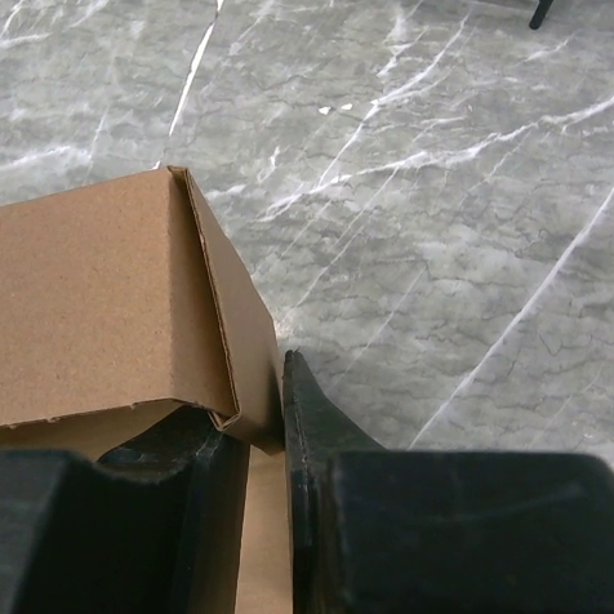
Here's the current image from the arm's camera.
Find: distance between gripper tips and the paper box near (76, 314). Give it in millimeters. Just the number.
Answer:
72
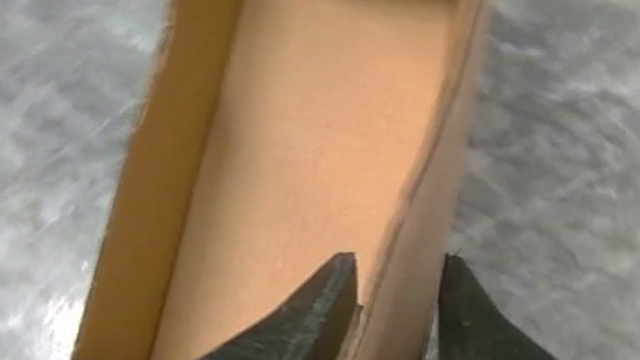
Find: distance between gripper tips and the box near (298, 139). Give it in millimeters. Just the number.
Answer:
141
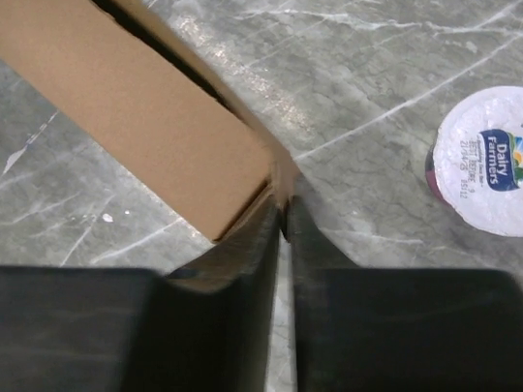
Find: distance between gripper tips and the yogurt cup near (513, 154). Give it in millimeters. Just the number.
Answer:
118
